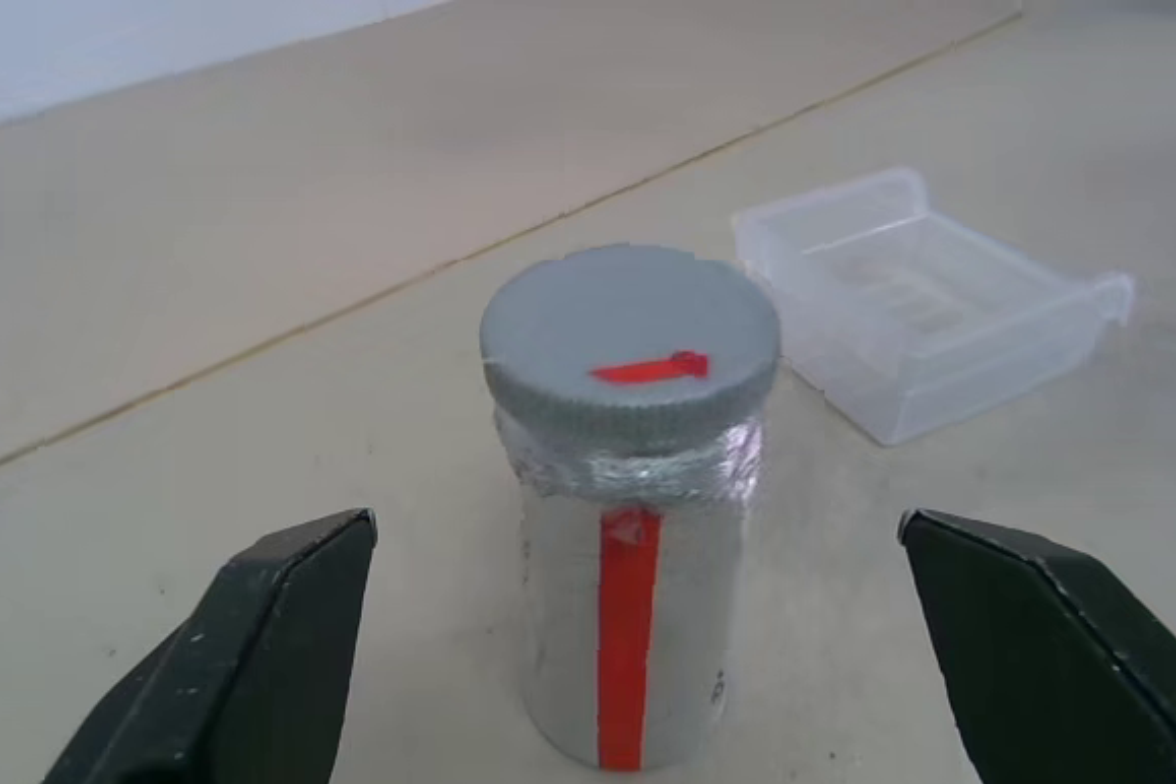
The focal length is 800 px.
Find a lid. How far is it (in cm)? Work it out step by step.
Position in the image: (630, 338)
Edges: (482, 338), (778, 355)
Span in the image = √((778 - 482)² + (355 - 338)²) = 296 px
Physical span ≈ 5.1 cm
Distance from the camera = focal length · physical span / span in the image = 800 · 5.1 / 296 = 13.8 cm
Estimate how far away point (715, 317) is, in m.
0.144
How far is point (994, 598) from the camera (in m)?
0.083
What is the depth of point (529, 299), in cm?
14.9
